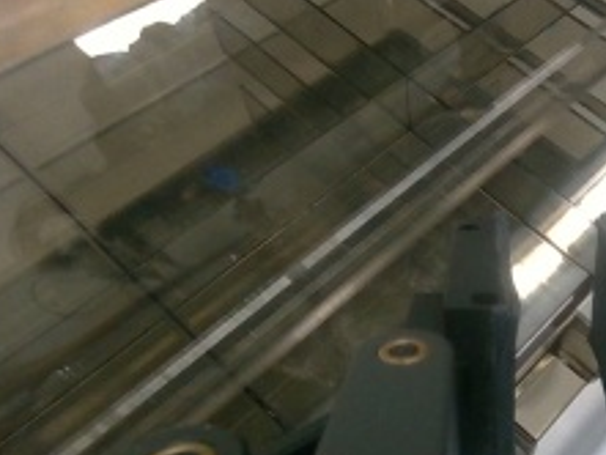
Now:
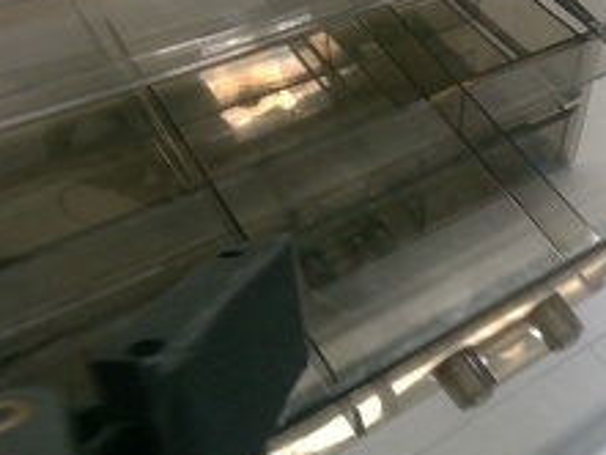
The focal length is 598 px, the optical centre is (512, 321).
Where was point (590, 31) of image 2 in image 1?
out of view
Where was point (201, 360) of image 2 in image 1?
on the gripper
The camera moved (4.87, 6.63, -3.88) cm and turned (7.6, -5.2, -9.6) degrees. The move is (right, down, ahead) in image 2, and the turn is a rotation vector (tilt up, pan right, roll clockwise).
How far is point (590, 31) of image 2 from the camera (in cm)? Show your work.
Match in image 1: out of view, so can't triangulate
Depth ≈ 21.7 cm
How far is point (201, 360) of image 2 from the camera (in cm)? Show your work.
Match in image 1: it moves with the camera, so can't triangulate
Depth ≈ 6.9 cm
